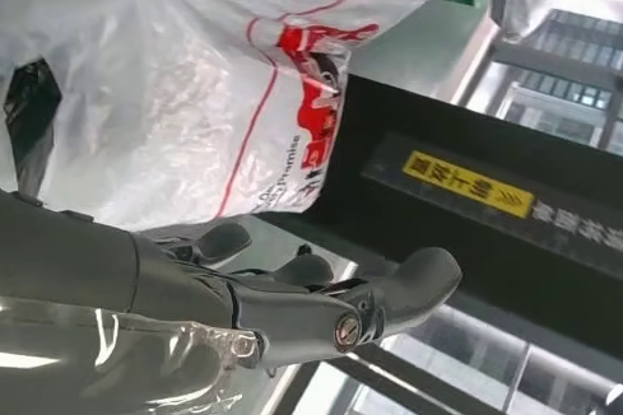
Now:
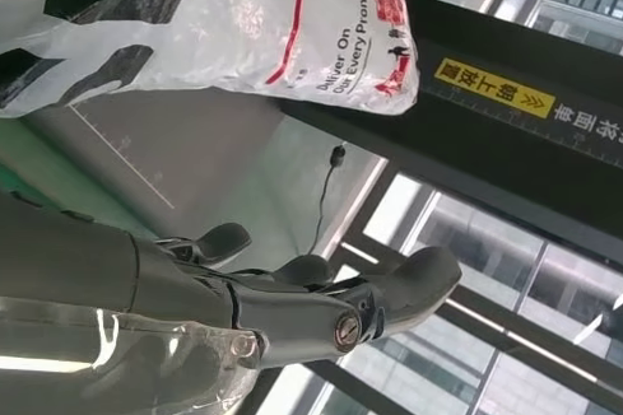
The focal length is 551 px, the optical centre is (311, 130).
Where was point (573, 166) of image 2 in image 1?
[556, 271]
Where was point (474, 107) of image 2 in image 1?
[447, 205]
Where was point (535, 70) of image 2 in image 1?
[509, 165]
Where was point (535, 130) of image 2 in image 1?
[514, 231]
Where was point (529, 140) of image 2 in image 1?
[507, 242]
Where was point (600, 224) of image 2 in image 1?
[590, 339]
